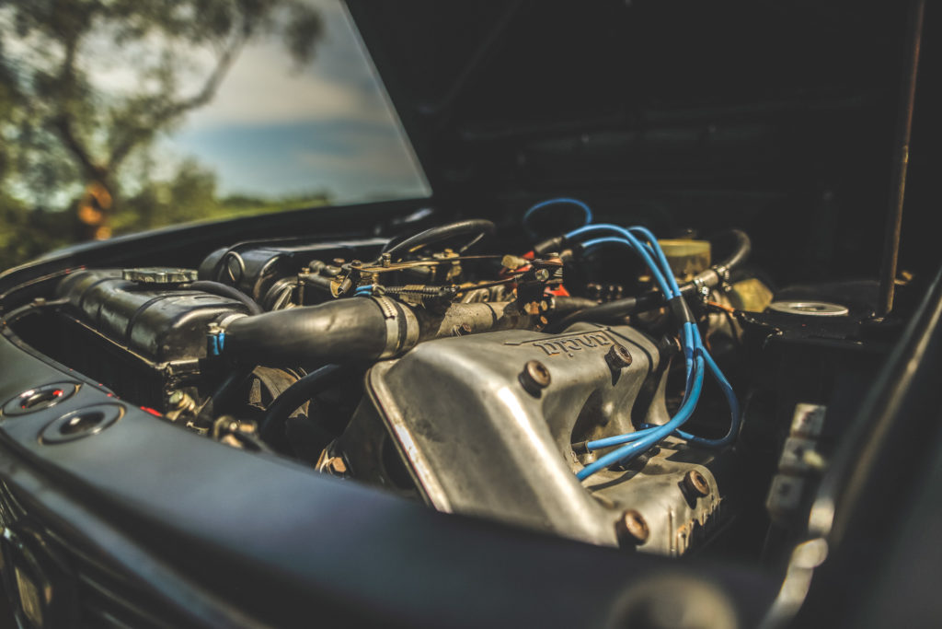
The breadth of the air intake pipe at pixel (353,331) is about 5.9 cm.
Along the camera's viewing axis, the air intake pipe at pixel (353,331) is 63.7 cm out.
